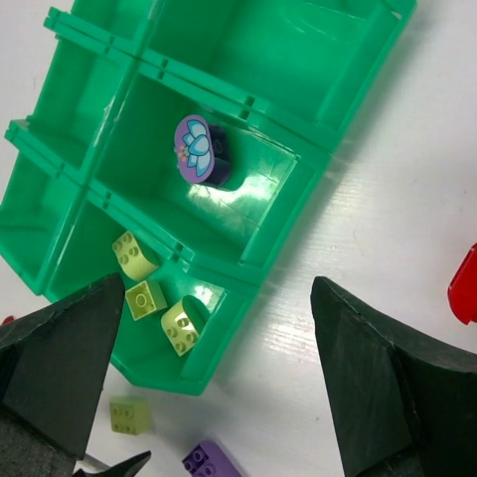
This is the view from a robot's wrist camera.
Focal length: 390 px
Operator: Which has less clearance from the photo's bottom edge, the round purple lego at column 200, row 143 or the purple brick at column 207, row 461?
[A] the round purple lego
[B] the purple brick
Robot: B
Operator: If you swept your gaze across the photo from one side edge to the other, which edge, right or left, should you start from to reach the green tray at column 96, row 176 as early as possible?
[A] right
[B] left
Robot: B
